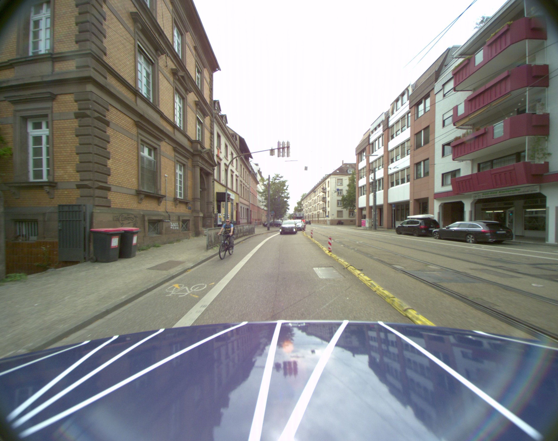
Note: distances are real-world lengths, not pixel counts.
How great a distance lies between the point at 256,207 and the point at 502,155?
136ft

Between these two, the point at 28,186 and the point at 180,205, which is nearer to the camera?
the point at 28,186

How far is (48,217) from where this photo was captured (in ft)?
21.3

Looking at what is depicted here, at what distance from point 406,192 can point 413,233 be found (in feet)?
24.3

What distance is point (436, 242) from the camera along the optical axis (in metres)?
14.3

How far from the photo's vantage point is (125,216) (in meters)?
7.74

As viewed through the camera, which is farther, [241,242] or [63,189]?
[241,242]

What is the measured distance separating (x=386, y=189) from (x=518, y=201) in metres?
13.5

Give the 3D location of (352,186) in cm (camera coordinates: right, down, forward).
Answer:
(1935, -960, 5240)

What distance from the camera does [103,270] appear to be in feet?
19.5

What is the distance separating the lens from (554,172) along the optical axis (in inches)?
427

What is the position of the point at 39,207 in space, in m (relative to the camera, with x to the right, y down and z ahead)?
(-8.28, -0.53, 6.73)

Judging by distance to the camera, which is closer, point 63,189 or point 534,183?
point 63,189

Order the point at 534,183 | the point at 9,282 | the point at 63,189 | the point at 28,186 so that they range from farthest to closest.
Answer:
1. the point at 534,183
2. the point at 28,186
3. the point at 63,189
4. the point at 9,282

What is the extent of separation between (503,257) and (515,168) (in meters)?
7.16

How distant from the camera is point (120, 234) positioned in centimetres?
672

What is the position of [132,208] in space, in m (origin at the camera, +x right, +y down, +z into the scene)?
(-6.26, -0.60, 8.32)

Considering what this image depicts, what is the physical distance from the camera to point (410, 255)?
886 centimetres

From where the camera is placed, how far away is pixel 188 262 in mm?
7502

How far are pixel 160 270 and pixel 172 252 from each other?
9.33 feet

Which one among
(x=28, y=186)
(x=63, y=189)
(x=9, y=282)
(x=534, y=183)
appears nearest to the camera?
(x=9, y=282)

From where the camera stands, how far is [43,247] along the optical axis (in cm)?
638

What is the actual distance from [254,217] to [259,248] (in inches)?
1341
